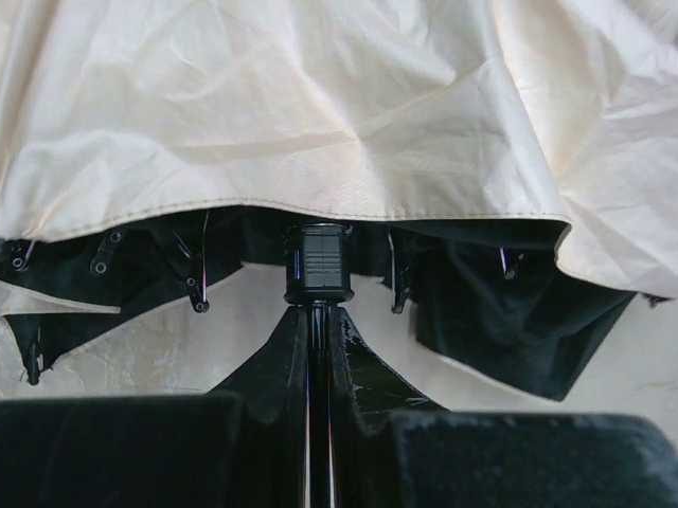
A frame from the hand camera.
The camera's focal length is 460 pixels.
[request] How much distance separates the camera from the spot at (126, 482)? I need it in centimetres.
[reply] About 3.0 centimetres.
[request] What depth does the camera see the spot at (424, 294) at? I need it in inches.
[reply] About 9.6 inches.
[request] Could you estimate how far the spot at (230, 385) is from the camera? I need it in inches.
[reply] About 3.4 inches.
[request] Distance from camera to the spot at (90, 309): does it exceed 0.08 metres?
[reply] Yes.
